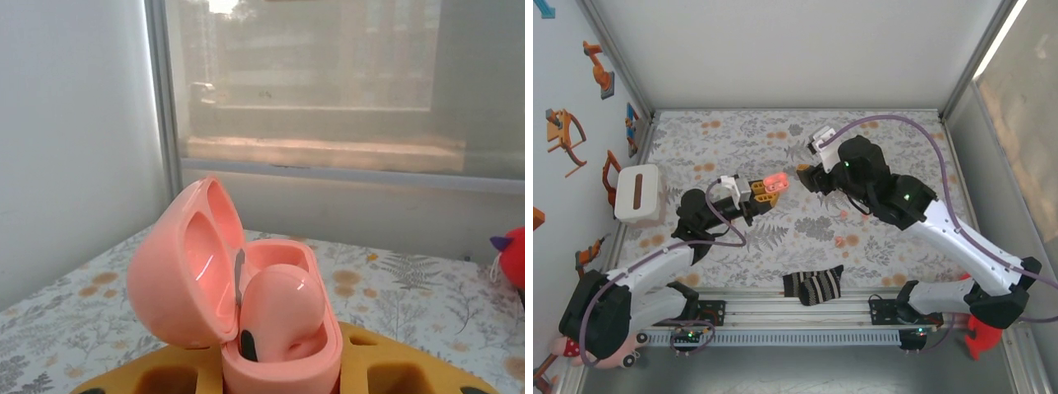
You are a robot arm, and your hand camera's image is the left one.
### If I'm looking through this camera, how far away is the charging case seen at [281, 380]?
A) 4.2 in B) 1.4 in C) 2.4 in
C

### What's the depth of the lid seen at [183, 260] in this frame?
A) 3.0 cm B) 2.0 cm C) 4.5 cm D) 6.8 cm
D

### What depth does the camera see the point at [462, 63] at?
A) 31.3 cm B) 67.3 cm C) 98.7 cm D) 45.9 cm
B

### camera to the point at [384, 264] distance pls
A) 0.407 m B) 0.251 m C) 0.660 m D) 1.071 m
C

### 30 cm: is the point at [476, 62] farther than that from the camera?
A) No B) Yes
B

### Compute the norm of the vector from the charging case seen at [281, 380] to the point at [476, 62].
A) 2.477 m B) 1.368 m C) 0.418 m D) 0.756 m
D

